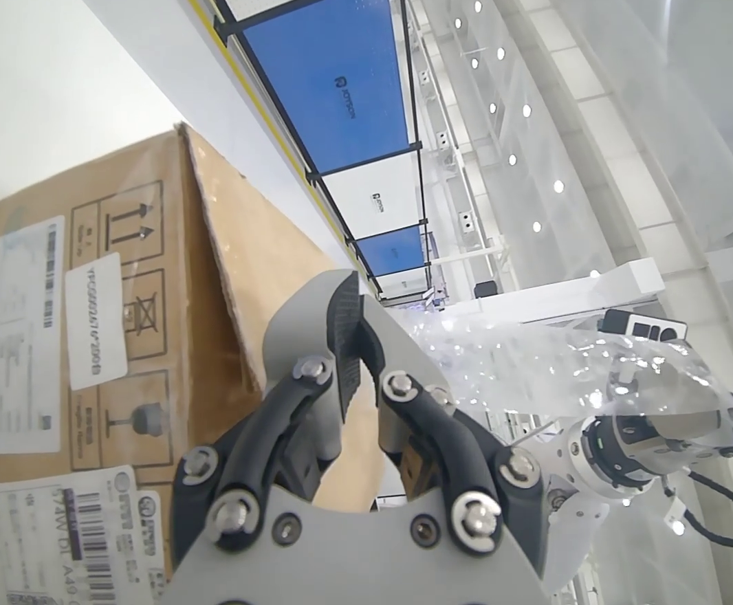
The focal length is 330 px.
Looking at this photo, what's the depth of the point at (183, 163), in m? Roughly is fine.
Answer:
~0.13 metres.
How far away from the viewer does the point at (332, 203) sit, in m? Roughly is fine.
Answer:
~3.54 metres.
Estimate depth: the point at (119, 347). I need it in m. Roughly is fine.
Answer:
~0.12 metres.
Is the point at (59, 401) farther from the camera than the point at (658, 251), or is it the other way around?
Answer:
The point at (658, 251).
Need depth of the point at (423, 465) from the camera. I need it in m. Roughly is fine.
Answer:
~0.08 metres.
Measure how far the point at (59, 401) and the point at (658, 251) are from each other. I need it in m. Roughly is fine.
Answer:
~5.46 metres.
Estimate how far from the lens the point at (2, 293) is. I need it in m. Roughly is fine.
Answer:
~0.13 metres.
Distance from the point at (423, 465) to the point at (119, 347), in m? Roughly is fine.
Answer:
~0.11 metres.
